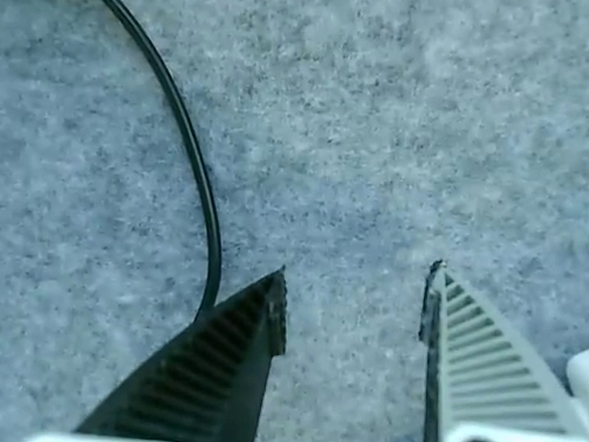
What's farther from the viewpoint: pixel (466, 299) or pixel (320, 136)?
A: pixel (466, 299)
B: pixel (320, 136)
B
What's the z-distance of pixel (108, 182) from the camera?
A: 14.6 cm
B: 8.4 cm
A
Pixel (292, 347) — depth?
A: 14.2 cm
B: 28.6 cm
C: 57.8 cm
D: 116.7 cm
A
